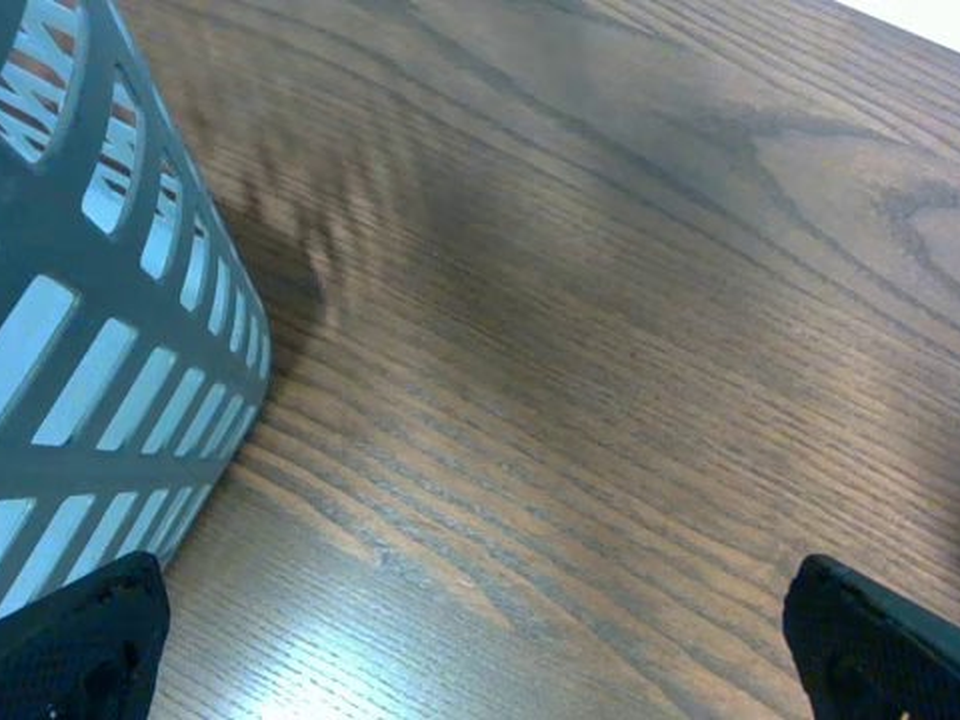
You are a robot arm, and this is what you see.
Is the grey basket at pixel [51, 339] on the left or right of the gripper as seen in the photo?
=> left
